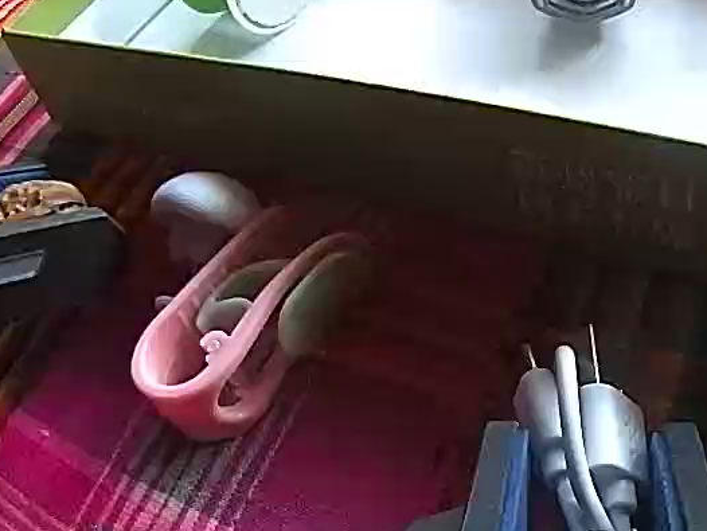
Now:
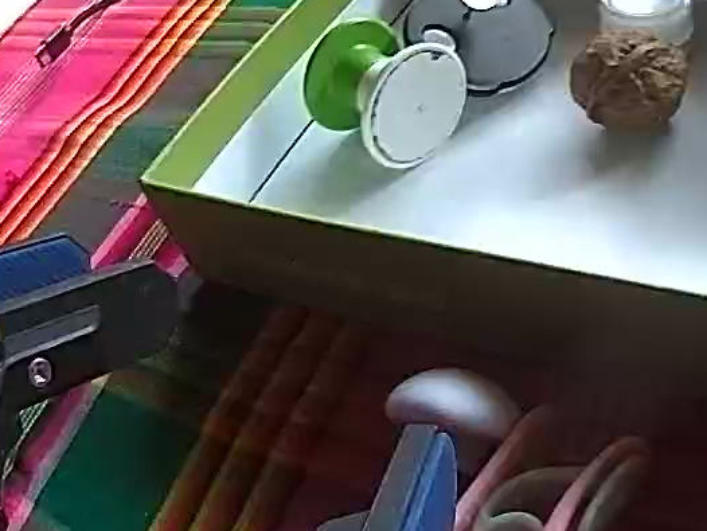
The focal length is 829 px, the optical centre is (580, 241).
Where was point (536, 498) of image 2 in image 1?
[257, 284]
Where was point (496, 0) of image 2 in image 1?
out of view
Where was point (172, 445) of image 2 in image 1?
hidden
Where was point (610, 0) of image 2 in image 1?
out of view
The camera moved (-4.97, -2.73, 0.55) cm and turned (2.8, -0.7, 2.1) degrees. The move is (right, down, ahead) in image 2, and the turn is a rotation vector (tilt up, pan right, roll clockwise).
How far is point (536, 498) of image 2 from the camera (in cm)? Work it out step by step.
Match in image 1: (257, 284)
Lens distortion: too large to triangulate
Depth ≈ 13.9 cm
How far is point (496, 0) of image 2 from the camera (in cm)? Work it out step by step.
Match in image 1: out of view, so can't triangulate
Depth ≈ 23.3 cm
